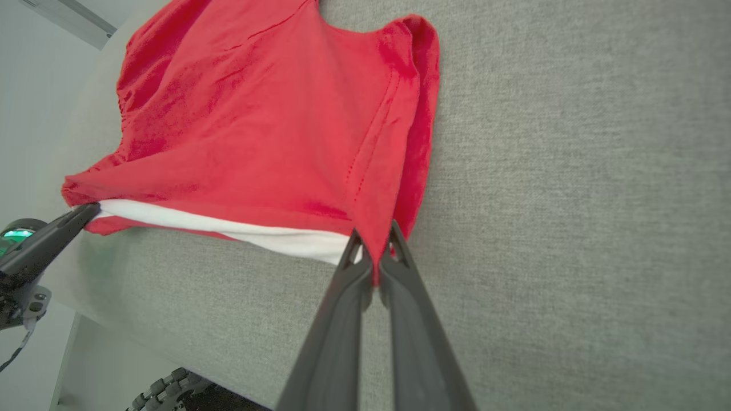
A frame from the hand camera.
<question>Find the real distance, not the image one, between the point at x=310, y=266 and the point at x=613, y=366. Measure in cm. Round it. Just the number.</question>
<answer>14</answer>
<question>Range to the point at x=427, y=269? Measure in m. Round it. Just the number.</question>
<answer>0.13</answer>
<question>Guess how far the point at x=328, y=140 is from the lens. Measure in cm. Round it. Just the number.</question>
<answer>15</answer>
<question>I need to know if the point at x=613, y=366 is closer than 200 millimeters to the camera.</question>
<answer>yes</answer>
